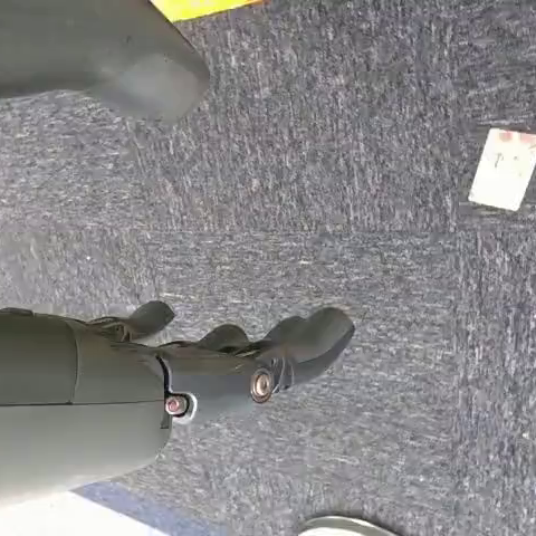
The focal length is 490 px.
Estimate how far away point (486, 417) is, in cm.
69.7
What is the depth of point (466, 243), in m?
0.62
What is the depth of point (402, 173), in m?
0.63
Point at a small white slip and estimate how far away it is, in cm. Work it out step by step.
Location: (506, 170)
Opposite edges: (494, 206), (518, 132)
Size in pixels = √((518 - 494)² + (206 - 132)²) = 78 px
Real size ≈ 8.9 cm
Depth = focal length · real size / size in pixels = 490 · 8.9 / 78 = 55.9 cm
